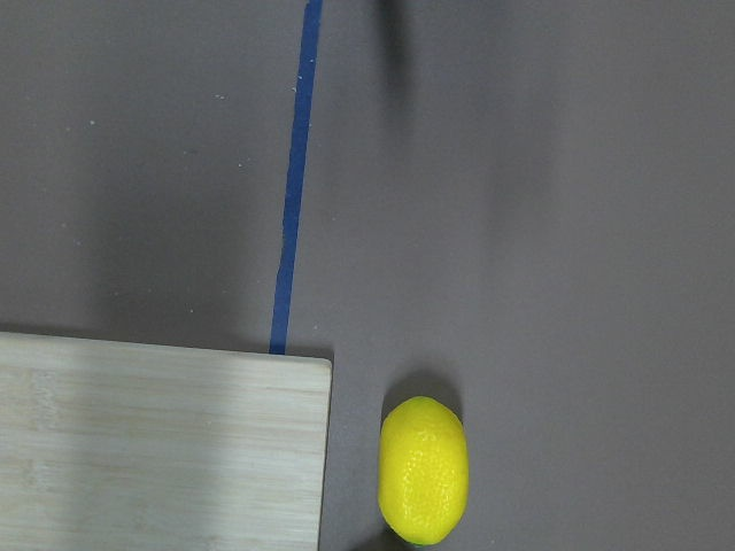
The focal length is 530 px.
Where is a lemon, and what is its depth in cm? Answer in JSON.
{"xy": [425, 470], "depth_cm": 29.5}
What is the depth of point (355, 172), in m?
0.324
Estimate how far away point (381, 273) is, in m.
0.330
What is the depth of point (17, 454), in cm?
31.9
